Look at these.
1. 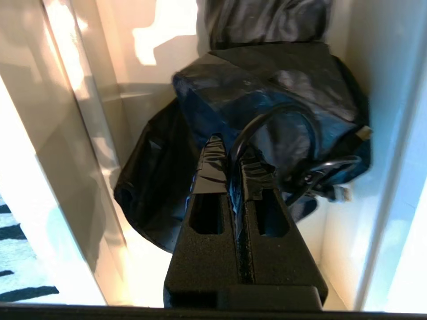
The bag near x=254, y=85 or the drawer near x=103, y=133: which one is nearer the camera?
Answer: The bag
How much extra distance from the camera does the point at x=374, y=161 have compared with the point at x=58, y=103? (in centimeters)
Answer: 9.1 cm
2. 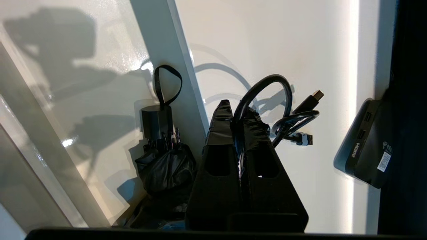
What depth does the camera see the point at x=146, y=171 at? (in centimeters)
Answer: 27.2 cm
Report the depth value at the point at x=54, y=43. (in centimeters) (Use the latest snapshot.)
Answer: 22.5 cm
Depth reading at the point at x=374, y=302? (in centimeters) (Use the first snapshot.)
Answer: 19.8 cm
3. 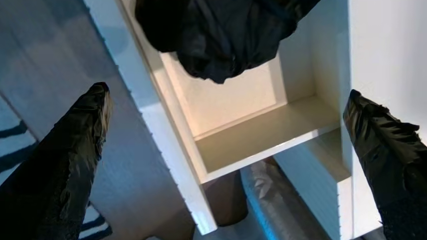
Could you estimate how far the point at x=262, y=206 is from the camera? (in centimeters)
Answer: 77.1 cm
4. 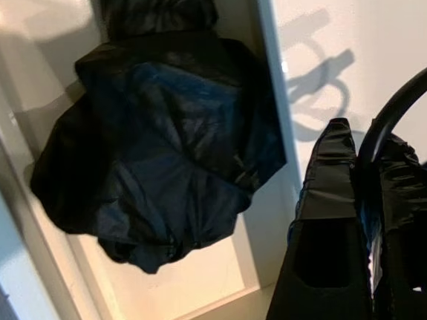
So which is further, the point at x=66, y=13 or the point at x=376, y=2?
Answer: The point at x=66, y=13
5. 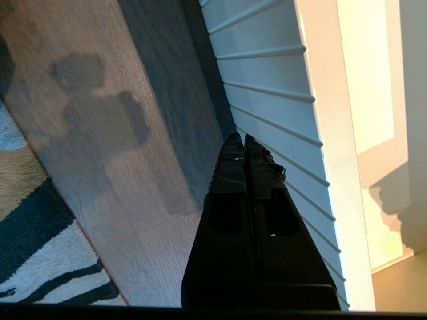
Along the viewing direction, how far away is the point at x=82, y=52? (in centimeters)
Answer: 45.8 cm
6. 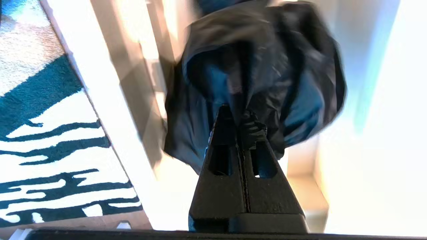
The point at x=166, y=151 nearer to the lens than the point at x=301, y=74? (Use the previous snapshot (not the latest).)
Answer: Nope
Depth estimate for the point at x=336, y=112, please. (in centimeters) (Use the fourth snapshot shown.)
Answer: 30.4 cm
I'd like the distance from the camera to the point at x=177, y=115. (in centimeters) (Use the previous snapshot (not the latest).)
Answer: 51.9 cm
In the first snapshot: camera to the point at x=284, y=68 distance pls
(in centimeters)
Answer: 14.5 cm
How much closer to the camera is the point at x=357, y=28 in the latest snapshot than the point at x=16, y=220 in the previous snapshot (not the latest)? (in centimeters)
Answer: 31.9 cm
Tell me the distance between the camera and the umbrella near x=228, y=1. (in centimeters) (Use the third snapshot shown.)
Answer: 26.3 cm
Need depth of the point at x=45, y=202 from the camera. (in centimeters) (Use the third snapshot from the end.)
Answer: 32.5 cm
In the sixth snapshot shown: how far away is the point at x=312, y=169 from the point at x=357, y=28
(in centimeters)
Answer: 22.0 cm
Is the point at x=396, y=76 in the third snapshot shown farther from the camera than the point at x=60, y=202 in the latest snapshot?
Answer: Nope
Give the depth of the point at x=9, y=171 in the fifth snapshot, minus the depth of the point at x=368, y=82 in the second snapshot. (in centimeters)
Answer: 18.6 cm
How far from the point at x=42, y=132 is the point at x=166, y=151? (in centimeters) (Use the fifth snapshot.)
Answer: 20.8 cm
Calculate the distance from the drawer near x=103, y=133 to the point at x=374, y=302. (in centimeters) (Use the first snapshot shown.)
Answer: 20.8 cm
